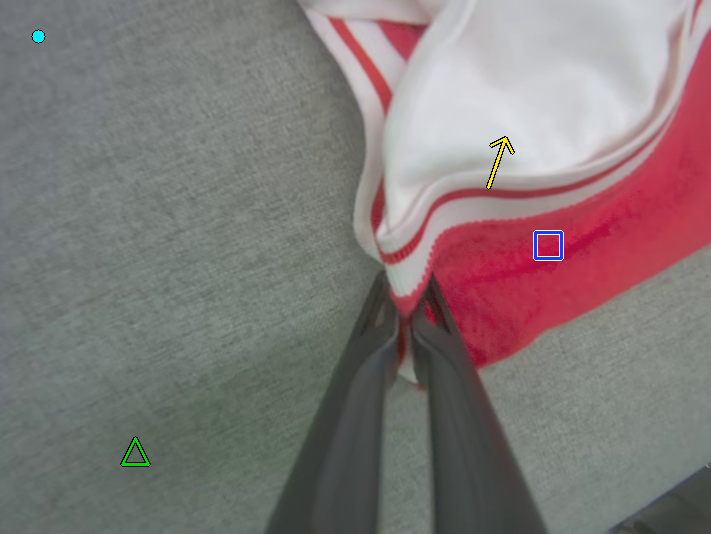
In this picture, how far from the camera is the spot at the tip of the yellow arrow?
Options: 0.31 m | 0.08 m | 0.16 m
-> 0.08 m
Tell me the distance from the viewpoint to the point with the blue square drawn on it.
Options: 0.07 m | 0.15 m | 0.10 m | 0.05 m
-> 0.10 m
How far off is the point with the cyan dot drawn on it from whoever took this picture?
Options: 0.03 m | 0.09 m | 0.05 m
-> 0.09 m
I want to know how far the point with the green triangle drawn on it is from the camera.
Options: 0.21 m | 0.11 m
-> 0.11 m
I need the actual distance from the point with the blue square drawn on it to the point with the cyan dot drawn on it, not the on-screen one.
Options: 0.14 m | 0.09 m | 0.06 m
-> 0.14 m
